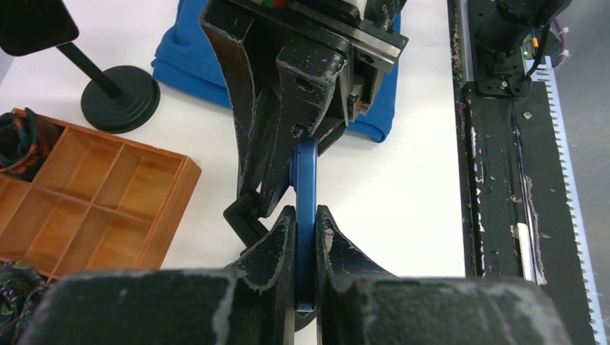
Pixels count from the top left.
1. Which is closer to where the photo was taken from, the point at <552, 169> or the blue phone located at <305, 180>?
[A] the point at <552, 169>
[B] the blue phone located at <305, 180>
[B]
2. Tell me how far into the scene the point at <484, 78> sits, measured from the camera.
[A] 32.5 inches
[B] 17.8 inches
[C] 59.4 inches
[D] 9.8 inches
[B]
3. Check whether the distance from the camera to the point at <131, 128> exceeds 37 inches.
[A] No
[B] Yes
[A]
4. In terms of distance to the camera, which is greater: the point at <332, 68> or the point at <348, 166>?
[A] the point at <332, 68>
[B] the point at <348, 166>
[B]
5. Tell me the distance from the viewpoint to the point at <462, 126>.
[A] 17.4 inches
[B] 27.5 inches
[C] 68.5 inches
[D] 43.4 inches
[A]
6. In three-dimensional space, how far apart are the blue phone located at <305, 180> and the point at <552, 169>?
[A] 17.1 inches
[B] 10.3 inches
[C] 28.4 inches
[D] 47.2 inches
[A]
7. Range to the point at <352, 209>?
[A] 24.1 inches
[B] 15.8 inches
[B]
